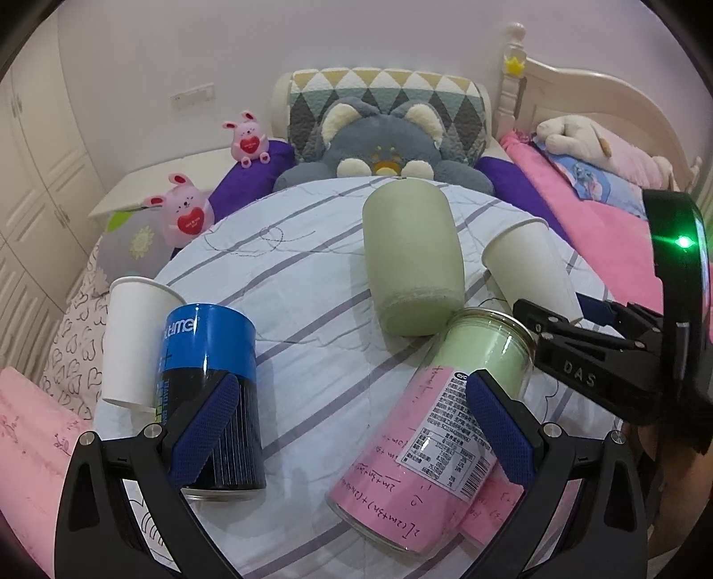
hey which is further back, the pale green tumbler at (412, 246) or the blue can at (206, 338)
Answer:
pale green tumbler
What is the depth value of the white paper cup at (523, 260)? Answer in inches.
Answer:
6.9
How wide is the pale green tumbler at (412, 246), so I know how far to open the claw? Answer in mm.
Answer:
69
